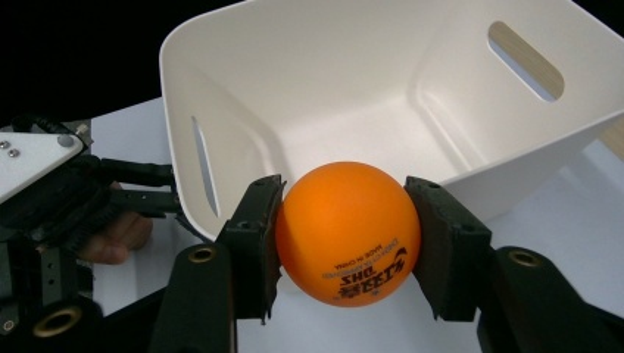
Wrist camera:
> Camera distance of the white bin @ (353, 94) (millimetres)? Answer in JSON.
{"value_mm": 339}
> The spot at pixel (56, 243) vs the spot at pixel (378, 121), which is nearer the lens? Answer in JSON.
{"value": "spot at pixel (56, 243)"}
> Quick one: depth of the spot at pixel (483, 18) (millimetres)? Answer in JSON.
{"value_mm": 264}
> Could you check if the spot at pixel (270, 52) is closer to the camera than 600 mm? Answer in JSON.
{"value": true}
